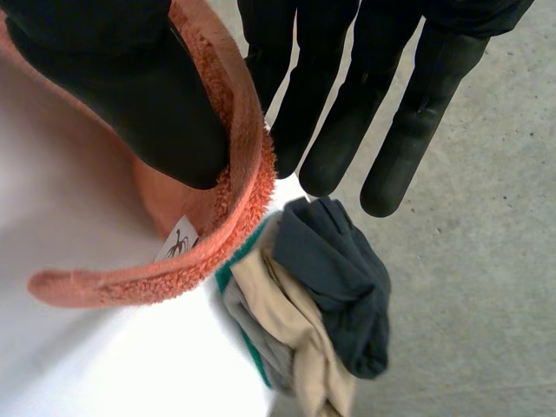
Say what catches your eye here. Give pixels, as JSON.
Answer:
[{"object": "small white label", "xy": [177, 244]}]

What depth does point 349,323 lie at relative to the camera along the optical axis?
38.6cm

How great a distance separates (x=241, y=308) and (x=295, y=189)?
42.8 cm

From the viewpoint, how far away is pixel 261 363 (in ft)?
1.50

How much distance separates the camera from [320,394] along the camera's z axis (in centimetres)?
38.4

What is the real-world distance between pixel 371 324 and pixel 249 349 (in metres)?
0.17

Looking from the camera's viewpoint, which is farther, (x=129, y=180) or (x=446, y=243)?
(x=446, y=243)

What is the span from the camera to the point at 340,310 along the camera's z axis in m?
0.40

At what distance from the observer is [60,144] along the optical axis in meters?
0.34

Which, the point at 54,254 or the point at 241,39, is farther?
the point at 241,39

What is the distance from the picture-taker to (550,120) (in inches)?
24.68

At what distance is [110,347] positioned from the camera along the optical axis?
0.31 m

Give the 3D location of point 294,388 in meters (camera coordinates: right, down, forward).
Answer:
(0.024, 0.226, 0.420)

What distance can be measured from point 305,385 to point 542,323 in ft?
2.29

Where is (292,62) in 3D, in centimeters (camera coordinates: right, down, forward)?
(3.8, -31.1, 74.3)

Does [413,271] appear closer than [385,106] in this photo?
No

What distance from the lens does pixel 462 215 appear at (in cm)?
74.4

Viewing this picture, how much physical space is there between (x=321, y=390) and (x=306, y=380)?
0.02 metres
